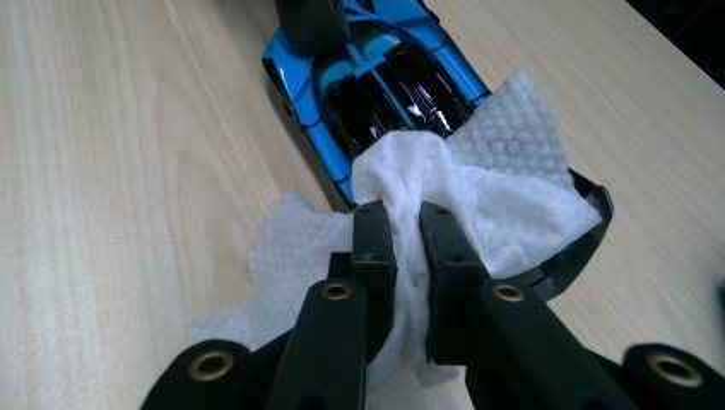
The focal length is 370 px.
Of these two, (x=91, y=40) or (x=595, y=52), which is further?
(x=595, y=52)

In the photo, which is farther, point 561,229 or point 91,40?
point 91,40

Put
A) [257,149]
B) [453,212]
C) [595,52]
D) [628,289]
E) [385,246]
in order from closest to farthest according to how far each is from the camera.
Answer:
[385,246] < [453,212] < [257,149] < [628,289] < [595,52]

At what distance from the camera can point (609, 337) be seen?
0.157 metres

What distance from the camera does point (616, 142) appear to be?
0.251 meters

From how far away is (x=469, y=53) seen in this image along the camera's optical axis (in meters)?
0.246

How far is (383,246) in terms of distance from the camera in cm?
7.7

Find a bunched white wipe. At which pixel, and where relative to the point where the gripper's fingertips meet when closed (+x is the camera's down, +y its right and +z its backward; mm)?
[503,171], offset (-16, 33, 2)

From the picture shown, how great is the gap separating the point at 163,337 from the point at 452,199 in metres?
0.088

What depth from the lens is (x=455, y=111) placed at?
15.5cm

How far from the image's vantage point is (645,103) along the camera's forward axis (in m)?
0.303

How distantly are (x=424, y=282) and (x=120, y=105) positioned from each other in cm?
12.9

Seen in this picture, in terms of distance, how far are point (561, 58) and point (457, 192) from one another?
262 millimetres

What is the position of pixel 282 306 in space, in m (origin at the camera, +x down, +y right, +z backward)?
(0.026, -0.020, -0.093)

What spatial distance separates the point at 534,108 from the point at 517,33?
230mm

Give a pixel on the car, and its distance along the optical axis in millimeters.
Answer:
[377,84], 155 millimeters

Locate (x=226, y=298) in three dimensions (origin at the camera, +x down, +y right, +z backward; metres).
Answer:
(0.029, -0.041, -0.113)

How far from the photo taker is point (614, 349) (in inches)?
6.09

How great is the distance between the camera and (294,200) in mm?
136
